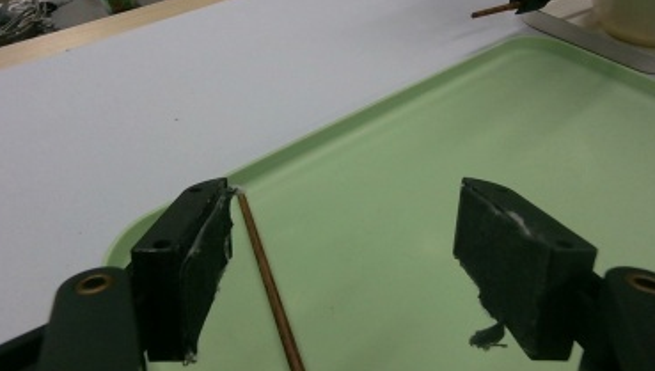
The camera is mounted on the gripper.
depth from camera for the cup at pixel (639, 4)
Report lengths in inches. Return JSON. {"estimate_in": 12.0}
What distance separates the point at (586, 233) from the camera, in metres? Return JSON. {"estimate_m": 0.199}
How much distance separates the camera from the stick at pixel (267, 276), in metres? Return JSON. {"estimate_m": 0.198}
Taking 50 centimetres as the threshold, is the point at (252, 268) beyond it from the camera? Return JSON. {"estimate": false}
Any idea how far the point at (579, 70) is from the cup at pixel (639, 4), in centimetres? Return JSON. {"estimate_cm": 8.6}
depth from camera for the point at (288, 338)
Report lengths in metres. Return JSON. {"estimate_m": 0.177}
